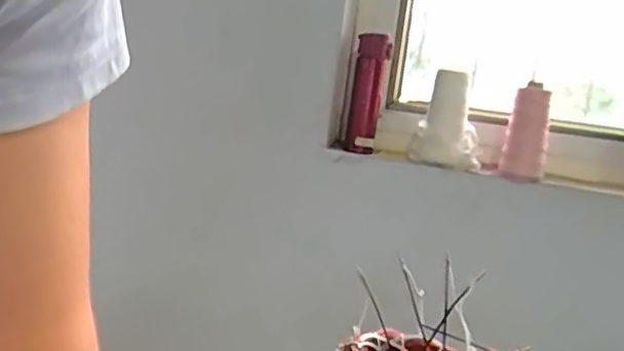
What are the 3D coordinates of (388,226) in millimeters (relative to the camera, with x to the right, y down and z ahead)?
(145, 97, 1216)

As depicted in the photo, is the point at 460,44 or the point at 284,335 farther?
the point at 460,44

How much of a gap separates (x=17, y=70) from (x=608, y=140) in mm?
1430

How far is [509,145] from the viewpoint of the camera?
1072mm

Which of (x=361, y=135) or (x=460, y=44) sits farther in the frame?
(x=460, y=44)

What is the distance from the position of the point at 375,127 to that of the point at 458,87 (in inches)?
6.49

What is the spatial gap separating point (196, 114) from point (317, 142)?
0.219 meters

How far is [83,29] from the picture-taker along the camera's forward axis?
0.252 meters

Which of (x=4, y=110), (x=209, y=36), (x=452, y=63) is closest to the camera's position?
(x=4, y=110)

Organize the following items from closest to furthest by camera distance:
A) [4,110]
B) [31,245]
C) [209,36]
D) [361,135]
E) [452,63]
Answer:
[4,110]
[31,245]
[209,36]
[361,135]
[452,63]

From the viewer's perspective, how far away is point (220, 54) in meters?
1.030

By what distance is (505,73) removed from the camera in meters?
1.280

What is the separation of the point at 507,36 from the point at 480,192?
15.48 inches

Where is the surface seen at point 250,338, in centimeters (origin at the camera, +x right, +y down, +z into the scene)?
(-10.4, 27.7, 108.7)

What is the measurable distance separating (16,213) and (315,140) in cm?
87.0

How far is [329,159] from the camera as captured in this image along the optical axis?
1127mm

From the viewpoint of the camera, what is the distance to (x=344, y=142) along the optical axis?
1.153 metres

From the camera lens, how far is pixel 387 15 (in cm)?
115.1

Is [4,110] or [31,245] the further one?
[31,245]

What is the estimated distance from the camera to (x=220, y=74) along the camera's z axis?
3.391 feet

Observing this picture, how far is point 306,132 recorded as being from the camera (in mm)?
1117

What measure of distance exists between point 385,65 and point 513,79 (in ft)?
0.943

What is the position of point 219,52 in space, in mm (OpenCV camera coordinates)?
(-150, -198, 1030)
